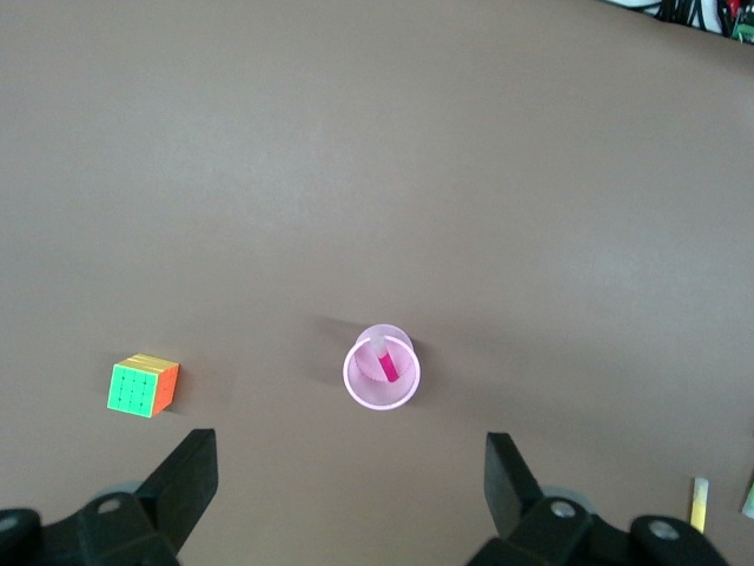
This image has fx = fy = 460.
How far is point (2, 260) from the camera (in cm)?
63.5
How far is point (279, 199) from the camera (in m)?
0.621
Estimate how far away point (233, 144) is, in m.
0.616
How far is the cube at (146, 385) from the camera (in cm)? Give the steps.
Actual size ≈ 8.0 cm
Opposite edges: (111, 379), (173, 391)
Apparent size = sqrt((173 - 111)^2 + (391 - 379)^2) = 63 px
Depth = focal length * actual size / apparent size = 460 * 8.0 / 63 = 58.4 cm
